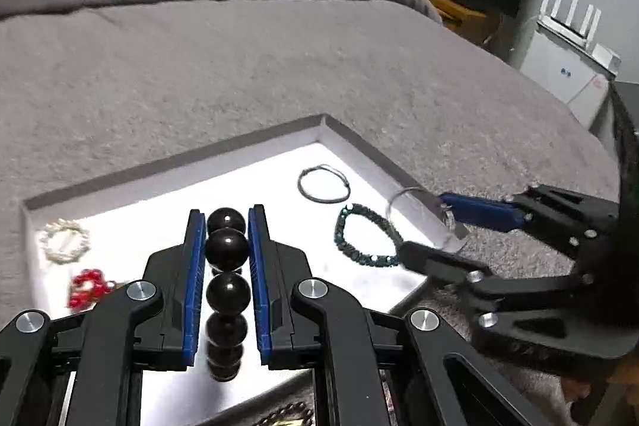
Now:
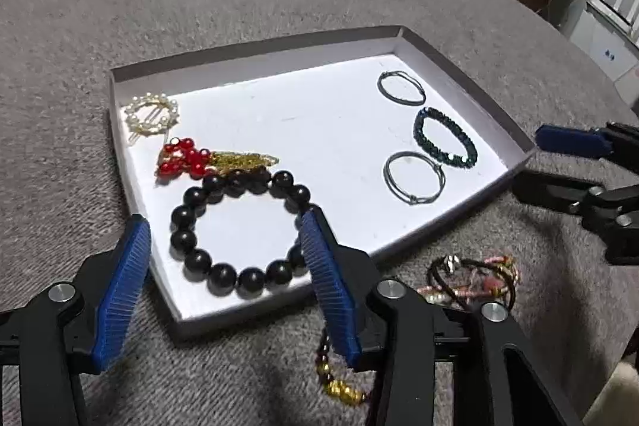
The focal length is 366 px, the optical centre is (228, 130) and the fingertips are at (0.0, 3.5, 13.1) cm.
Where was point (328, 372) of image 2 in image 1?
out of view
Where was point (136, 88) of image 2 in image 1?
[48, 215]
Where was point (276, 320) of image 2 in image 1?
out of view
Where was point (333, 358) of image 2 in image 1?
out of view
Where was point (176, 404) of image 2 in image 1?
out of view
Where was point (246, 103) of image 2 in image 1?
[159, 220]
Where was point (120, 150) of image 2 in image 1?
[30, 289]
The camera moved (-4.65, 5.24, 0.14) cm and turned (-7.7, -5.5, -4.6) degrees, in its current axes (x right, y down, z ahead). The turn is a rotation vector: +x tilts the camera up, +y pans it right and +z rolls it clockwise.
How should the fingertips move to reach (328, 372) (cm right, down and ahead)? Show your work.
Match in image 1: out of view, so can't triangulate
Estimated depth ~ 13.9 cm
Right of the camera ~ 4.6 cm
Down from the camera ~ 11.3 cm
From the fingertips = (right, down, depth) - fingertips = (4.6, 11.3, 13.9) - (0.0, 3.5, 13.1) = (4.6, 7.8, 0.8) cm
Between the fingers? no
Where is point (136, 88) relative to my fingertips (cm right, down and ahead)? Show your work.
Match in image 1: (48, 215)
Lens distortion: too large to triangulate
Estimated depth ~ 27.2 cm
Right of the camera ~ -7.1 cm
Down from the camera ~ -3.3 cm
From the fingertips = (right, down, depth) - fingertips = (-7.1, -3.3, 27.2) - (0.0, 3.5, 13.1) = (-7.1, -6.8, 14.1) cm
Between the fingers? no
